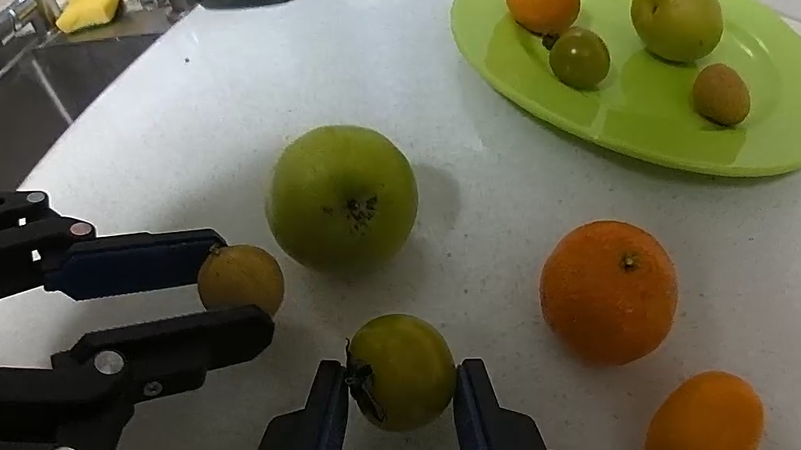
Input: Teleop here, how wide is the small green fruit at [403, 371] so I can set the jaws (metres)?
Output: around 0.025 metres
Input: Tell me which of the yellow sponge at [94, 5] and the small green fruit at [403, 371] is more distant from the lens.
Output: the yellow sponge
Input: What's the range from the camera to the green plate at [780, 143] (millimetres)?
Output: around 161 millimetres
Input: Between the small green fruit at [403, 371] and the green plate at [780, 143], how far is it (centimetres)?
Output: around 18.8 centimetres
